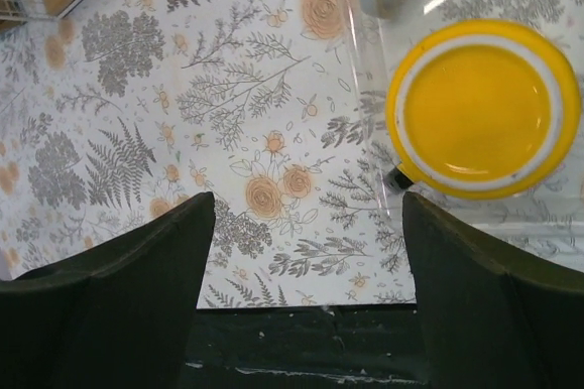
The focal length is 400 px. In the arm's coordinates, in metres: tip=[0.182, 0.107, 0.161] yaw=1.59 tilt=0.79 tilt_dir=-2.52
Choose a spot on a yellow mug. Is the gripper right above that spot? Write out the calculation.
Yellow mug: at (484, 104)
Where the gripper would land: (418, 132)
Gap right in the image ≈ 0.050 m
Gap up in the image ≈ 0.033 m
Image right, in the arm's axes = (cos(yaw), sin(yaw)) = (cos(1.59), sin(1.59)) = (-0.019, 1.000)
Image up, in the arm's axes = (-sin(yaw), cos(yaw)) = (-1.000, -0.019)
Move = gap right × image right + gap up × image up = 0.050 × (-0.019, 1.000) + 0.033 × (-1.000, -0.019) = (-0.034, 0.049) m
New position = tip + move = (0.182, 0.107) + (-0.034, 0.049) = (0.148, 0.156) m
Length of the move = √((-0.034)² + 0.049²) = 0.060 m
Lined up (within 0.02 m)? 0.060 ≥ 0.02, so no
